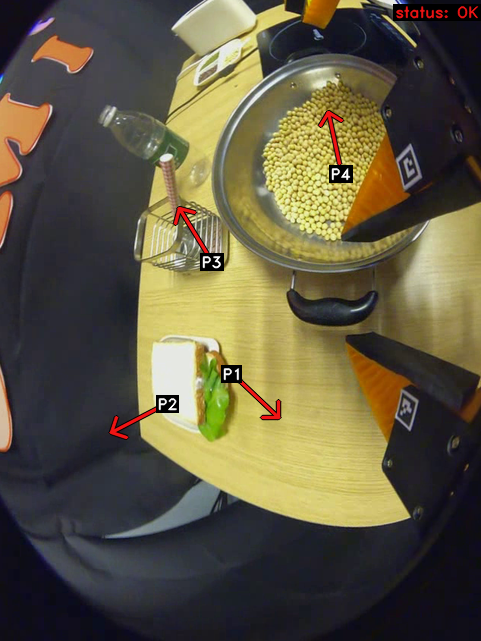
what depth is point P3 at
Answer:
~24.9 cm.
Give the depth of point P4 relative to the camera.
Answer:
~19.6 cm.
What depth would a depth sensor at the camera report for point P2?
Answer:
~45.5 cm.
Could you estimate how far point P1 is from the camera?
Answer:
~26.5 cm.
